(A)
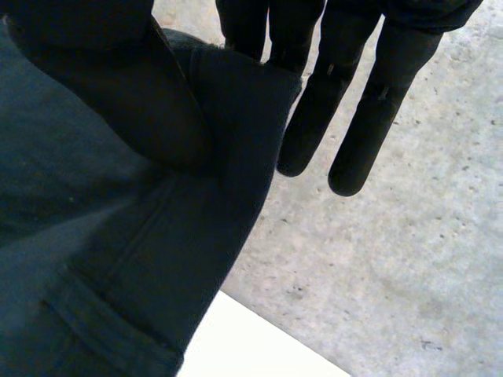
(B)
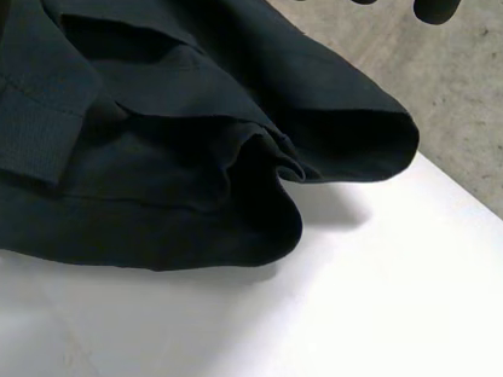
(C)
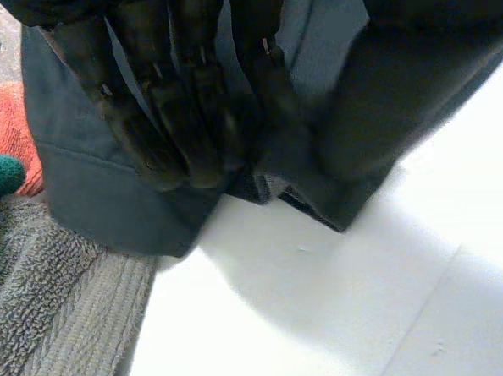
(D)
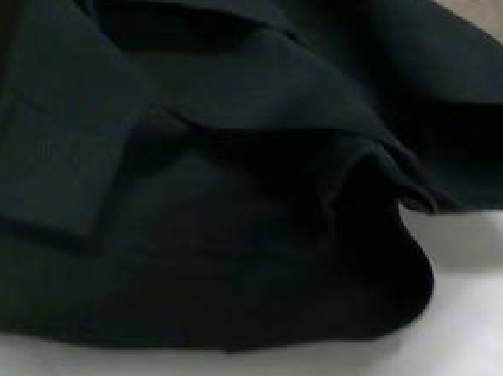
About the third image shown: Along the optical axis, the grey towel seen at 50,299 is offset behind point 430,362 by 51 mm.
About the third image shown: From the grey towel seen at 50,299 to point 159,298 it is 49 mm.
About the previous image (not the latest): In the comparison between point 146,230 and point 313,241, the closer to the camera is point 313,241.
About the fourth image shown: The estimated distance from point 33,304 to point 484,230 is 225 mm.
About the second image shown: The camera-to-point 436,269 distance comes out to 343 mm.
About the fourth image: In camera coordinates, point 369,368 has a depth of 218 mm.
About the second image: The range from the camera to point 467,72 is 582 mm.
